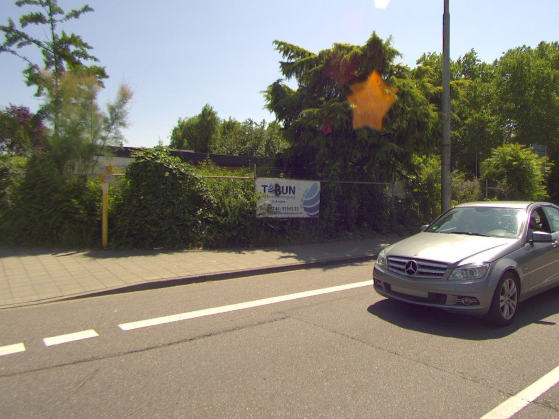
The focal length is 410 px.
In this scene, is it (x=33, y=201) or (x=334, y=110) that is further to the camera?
(x=334, y=110)

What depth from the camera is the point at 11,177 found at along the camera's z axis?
1112 cm

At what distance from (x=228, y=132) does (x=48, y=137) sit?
109ft

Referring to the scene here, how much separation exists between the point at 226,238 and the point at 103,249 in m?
2.85

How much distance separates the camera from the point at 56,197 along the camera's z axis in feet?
34.7

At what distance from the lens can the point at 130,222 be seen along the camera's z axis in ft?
34.0

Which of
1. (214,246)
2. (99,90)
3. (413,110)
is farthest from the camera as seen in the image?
(413,110)

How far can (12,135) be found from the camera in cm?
2105

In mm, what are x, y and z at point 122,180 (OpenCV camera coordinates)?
(-3962, -717, 10765)

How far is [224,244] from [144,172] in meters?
2.52

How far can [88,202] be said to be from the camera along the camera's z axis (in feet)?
34.6

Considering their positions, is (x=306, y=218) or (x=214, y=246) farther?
(x=306, y=218)

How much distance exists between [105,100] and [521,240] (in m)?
10.1

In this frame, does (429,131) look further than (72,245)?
Yes

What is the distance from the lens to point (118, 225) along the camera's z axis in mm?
10297

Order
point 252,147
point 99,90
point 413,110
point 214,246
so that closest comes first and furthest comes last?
point 214,246 → point 99,90 → point 413,110 → point 252,147

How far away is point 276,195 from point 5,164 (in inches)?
288

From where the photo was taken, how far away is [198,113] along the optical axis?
150ft

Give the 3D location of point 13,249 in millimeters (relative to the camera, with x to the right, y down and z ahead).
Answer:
(-6164, 890, 10099)

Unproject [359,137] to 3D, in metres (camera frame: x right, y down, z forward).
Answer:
(2.42, -2.09, 12.27)

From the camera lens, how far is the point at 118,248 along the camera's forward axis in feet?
33.4

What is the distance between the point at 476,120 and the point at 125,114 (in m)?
42.0

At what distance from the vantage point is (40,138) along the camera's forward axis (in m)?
11.0
